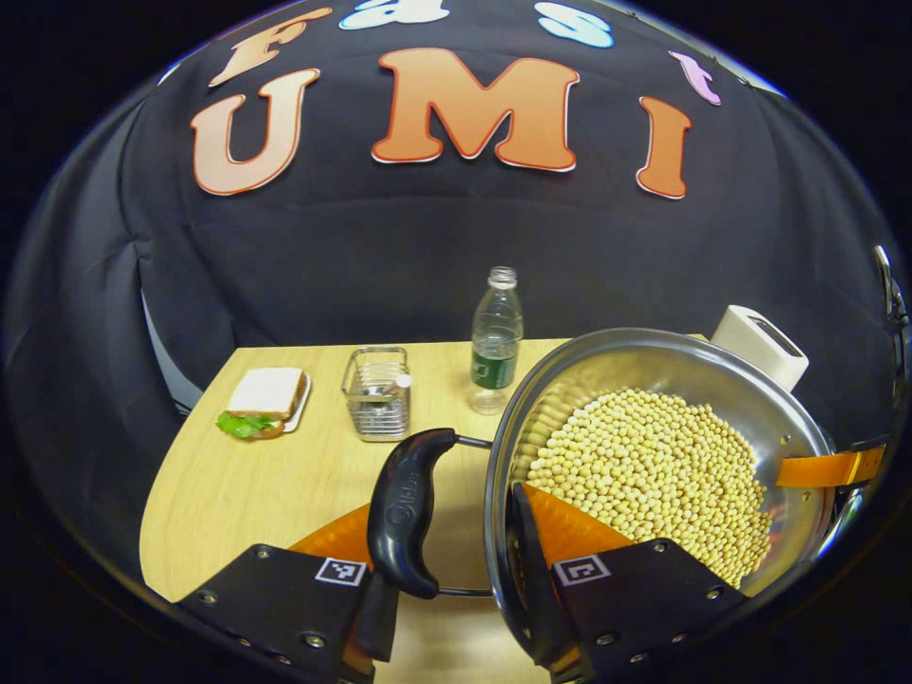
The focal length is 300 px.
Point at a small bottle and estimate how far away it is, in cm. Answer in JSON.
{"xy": [498, 314], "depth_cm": 32.5}
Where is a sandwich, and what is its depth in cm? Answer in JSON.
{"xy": [266, 397], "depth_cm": 36.8}
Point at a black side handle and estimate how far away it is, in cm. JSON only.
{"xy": [401, 504], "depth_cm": 9.4}
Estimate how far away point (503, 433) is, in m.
0.130
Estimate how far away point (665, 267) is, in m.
0.552
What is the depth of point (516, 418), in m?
0.139
